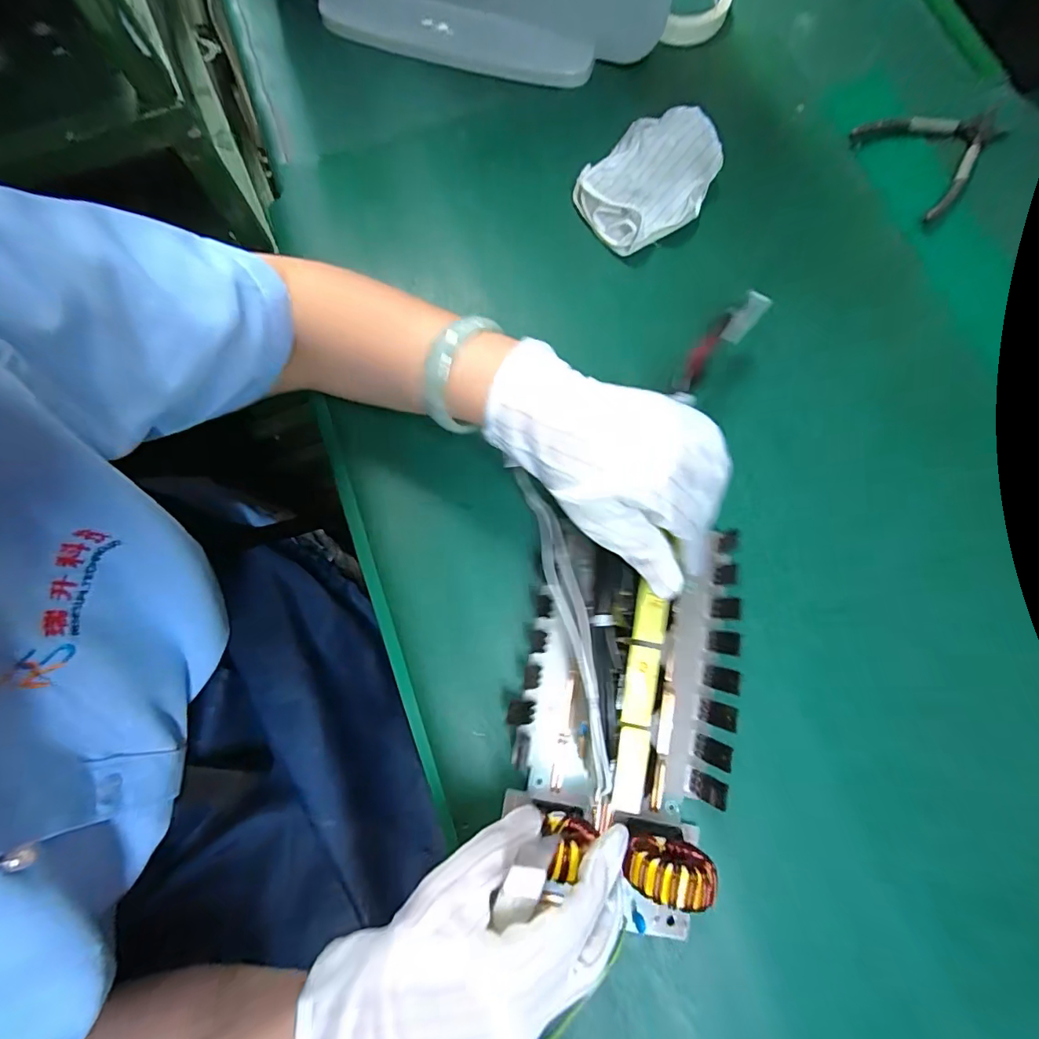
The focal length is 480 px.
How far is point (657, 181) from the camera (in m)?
0.385
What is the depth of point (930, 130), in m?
0.429
